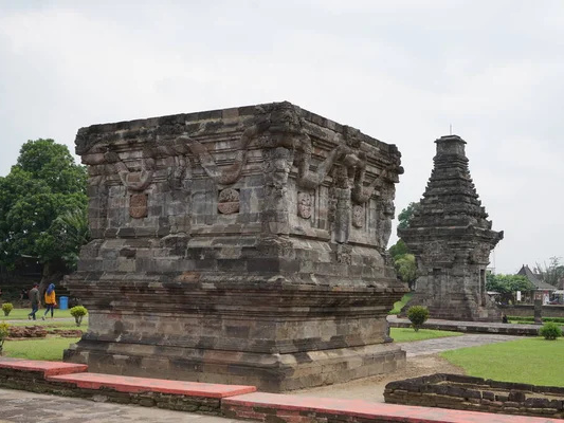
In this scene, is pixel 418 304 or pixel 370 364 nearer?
pixel 370 364

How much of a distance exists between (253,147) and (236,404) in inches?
172

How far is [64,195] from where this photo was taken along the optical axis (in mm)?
45584

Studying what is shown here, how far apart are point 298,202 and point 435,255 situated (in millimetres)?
25566

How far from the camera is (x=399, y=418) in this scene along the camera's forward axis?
833 cm

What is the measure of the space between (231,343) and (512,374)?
20.0 ft

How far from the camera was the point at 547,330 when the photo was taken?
87.3 feet

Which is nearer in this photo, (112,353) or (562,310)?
(112,353)

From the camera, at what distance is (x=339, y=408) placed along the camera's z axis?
8798 mm

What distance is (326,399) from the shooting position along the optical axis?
378 inches

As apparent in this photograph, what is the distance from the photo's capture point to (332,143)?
13020 mm

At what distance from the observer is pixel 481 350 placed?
66.2 ft

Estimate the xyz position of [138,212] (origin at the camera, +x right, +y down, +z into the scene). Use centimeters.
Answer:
(-266, 1, 1343)

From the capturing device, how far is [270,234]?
1165cm

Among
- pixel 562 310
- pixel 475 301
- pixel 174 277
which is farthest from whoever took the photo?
pixel 562 310

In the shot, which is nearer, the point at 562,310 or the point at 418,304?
the point at 418,304

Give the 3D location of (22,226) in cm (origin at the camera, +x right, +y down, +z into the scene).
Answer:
(-1565, 93, 4368)

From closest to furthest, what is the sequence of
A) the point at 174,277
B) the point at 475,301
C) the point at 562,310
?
the point at 174,277
the point at 475,301
the point at 562,310

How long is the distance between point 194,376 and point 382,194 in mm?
5700

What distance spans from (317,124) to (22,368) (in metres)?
6.39

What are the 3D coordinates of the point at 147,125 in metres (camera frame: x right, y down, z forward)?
(-2.47, -1.59, 13.34)

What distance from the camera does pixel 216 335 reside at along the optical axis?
39.2 ft

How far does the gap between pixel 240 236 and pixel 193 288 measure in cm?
116
